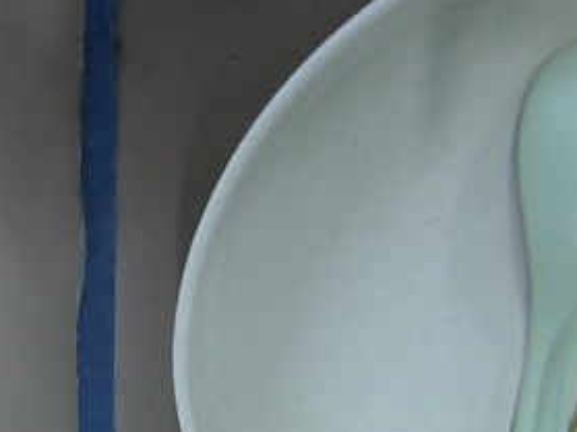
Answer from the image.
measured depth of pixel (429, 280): 10.7 in
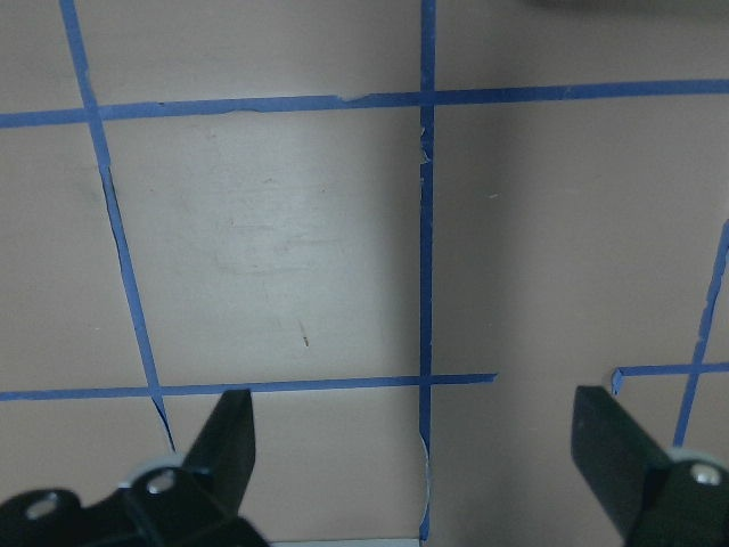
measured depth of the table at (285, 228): 16.4 in
